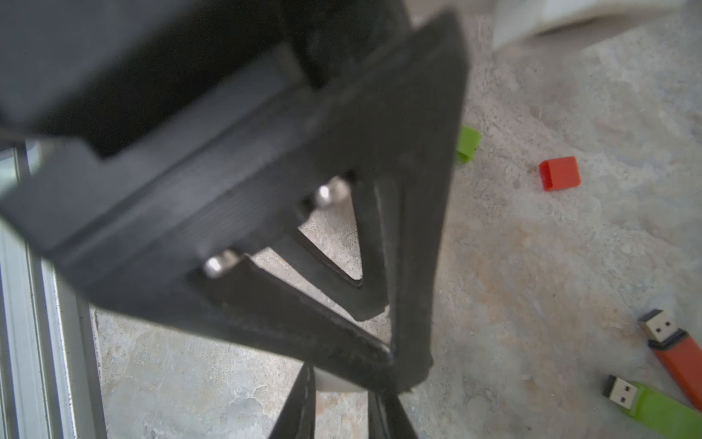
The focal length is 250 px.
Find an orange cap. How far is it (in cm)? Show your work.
Location: (560, 173)
Edges: (557, 158), (562, 189)
Apparent size = √((562 − 557)² + (189 − 158)²) = 31 px
Actual size ≈ 1.8 cm
Depth = focal length × actual size ÷ apparent size = 250 × 1.8 ÷ 31 = 14.5 cm
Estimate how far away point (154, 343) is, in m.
0.161
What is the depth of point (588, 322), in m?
0.144
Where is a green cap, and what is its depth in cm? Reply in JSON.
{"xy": [469, 144], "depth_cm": 15.2}
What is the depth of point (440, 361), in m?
0.147
